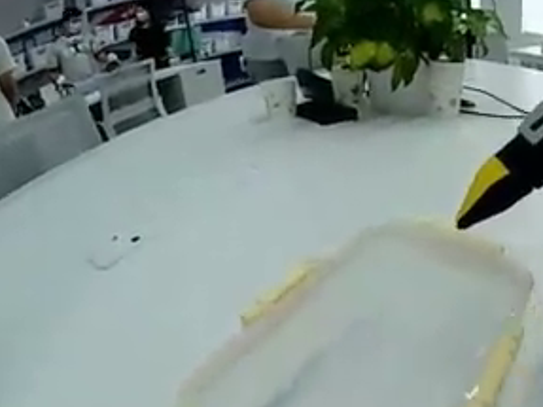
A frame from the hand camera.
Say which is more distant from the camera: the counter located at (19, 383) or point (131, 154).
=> point (131, 154)
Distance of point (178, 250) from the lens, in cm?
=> 39.7 centimetres
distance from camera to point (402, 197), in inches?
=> 16.8 inches
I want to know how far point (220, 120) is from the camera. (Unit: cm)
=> 90.3 centimetres
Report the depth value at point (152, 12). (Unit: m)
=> 4.270 metres
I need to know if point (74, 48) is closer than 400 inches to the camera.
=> yes
